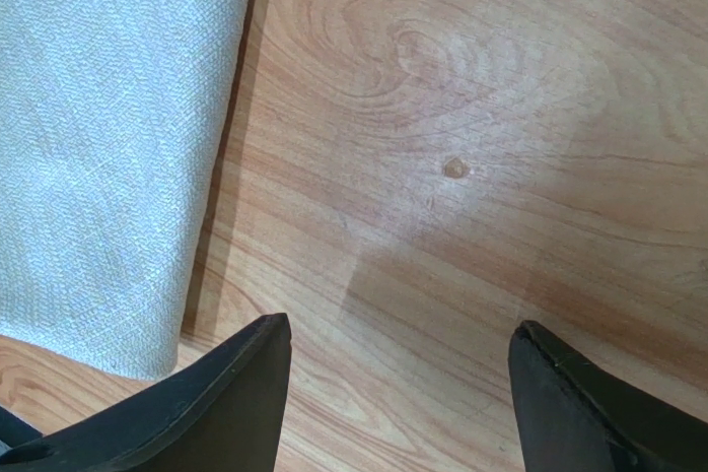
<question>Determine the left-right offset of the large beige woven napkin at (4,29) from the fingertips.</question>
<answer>Left: 110 mm</answer>
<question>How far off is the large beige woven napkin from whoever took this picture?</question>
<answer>Approximately 179 mm</answer>
